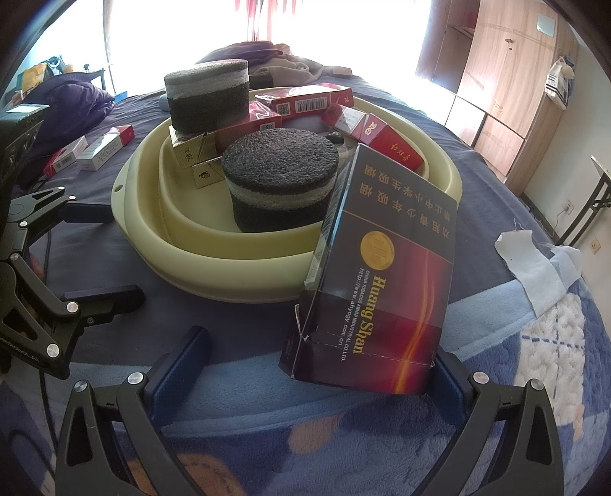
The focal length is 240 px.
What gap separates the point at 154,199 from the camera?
0.13 meters

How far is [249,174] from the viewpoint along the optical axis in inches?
4.35

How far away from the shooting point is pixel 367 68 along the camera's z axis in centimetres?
162.3

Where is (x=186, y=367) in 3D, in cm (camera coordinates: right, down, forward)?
(-5.0, 4.5, 8.6)

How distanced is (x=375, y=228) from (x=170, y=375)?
9.4 centimetres

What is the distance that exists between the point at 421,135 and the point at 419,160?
0.131ft

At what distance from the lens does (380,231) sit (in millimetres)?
83

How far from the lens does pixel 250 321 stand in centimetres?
12.3

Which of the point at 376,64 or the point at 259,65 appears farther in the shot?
the point at 376,64

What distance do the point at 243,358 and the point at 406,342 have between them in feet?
0.26

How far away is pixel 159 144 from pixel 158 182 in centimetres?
5.2

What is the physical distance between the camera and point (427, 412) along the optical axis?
0.09 meters

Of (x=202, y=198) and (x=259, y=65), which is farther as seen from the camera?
(x=259, y=65)

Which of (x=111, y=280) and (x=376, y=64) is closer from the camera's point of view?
(x=111, y=280)

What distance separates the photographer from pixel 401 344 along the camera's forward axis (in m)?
0.08

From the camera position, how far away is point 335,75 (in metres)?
0.50

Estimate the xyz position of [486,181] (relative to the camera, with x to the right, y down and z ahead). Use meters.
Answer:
(0.239, -0.106, 0.234)
